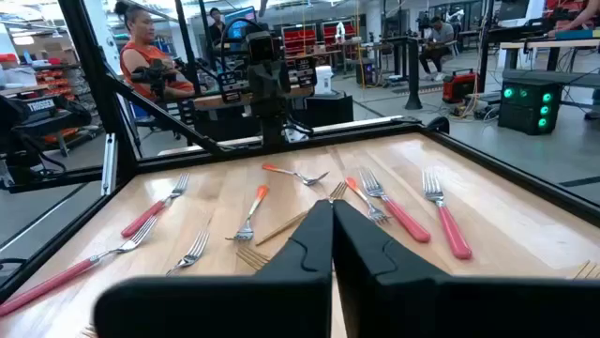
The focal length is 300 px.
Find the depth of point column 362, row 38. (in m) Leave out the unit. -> 4.65
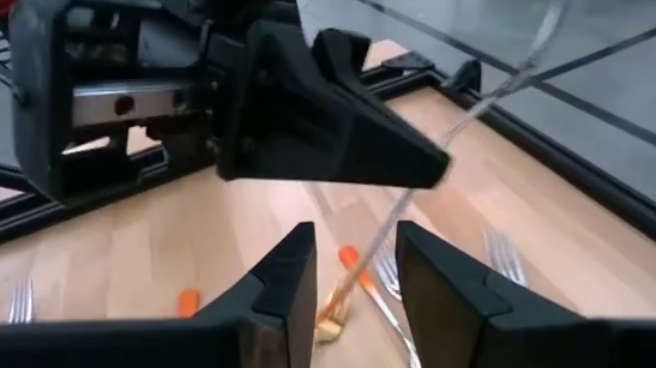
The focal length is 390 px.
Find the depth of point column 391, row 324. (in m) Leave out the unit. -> 0.33
